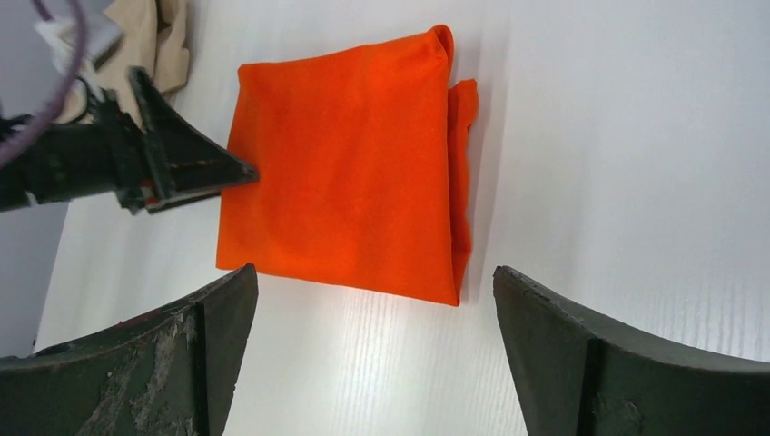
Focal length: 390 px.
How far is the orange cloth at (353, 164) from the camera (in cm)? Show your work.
Actual size ≈ 20.0 cm
Edge pixels: (338, 284), (369, 46)
Apparent size = √((369 − 338)² + (284 − 46)²) = 240 px
Distance = focal length × actual size ÷ apparent size = 390 × 20.0 ÷ 240 = 32.5 cm
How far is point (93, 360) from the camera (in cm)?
6.5
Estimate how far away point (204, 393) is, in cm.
10.3
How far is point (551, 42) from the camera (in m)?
0.29
